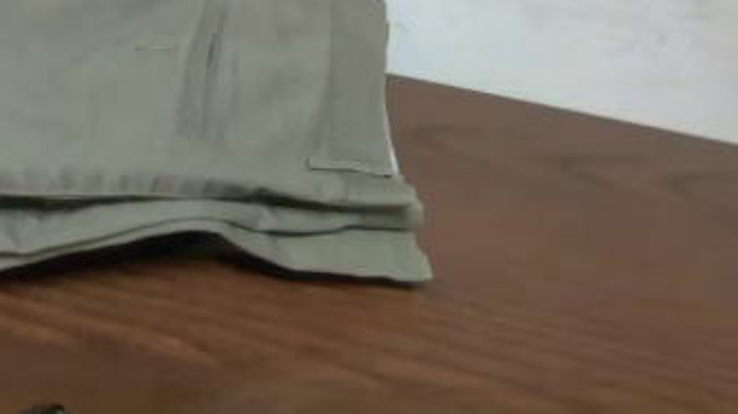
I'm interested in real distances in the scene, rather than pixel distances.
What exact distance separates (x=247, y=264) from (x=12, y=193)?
117mm

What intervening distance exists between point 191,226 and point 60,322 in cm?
7.0

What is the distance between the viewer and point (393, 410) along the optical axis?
0.313m

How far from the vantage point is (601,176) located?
52.5 cm

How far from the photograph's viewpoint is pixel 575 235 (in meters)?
0.453

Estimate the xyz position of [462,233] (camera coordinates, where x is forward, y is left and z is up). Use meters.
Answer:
(0.432, -0.057, -0.016)

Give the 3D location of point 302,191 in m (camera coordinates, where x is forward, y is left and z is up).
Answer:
(0.347, 0.031, 0.008)

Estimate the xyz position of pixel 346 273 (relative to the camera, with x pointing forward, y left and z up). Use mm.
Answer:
(362, 10, -33)

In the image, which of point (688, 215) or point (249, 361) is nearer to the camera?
point (249, 361)

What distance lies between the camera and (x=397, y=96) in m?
0.568

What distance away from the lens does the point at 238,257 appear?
377 millimetres

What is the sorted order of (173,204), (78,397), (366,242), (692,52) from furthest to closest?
(692,52) → (366,242) → (173,204) → (78,397)

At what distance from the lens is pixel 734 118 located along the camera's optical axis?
60.9cm

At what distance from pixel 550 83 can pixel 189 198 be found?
37.5cm

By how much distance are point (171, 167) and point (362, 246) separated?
10.1 cm

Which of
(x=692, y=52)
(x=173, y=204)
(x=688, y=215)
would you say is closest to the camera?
(x=173, y=204)

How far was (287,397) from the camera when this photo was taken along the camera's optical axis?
30.9 centimetres

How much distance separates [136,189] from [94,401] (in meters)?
0.087

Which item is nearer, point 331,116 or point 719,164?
point 331,116

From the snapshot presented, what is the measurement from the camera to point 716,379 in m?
0.366

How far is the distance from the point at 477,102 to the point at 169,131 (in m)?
0.314

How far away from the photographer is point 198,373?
31.2cm

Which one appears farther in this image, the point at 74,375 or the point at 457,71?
the point at 457,71
